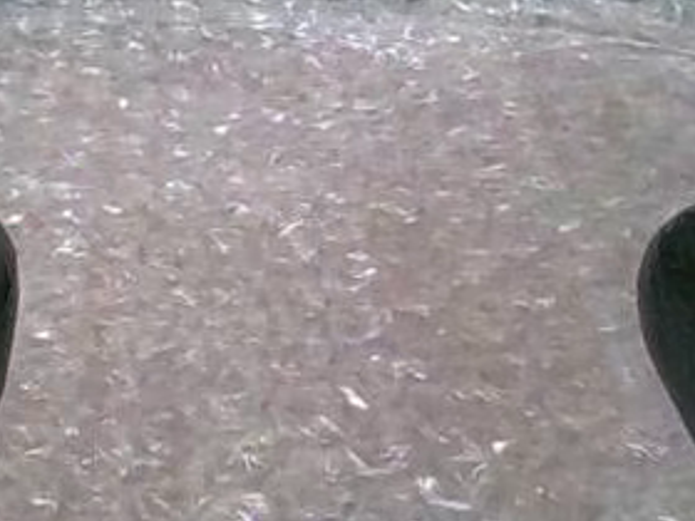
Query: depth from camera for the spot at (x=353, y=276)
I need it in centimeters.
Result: Depth: 17 centimeters.
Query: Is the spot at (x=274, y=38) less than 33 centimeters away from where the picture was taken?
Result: Yes
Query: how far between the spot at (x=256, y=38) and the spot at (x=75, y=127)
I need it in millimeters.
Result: Straight line: 46 millimeters.
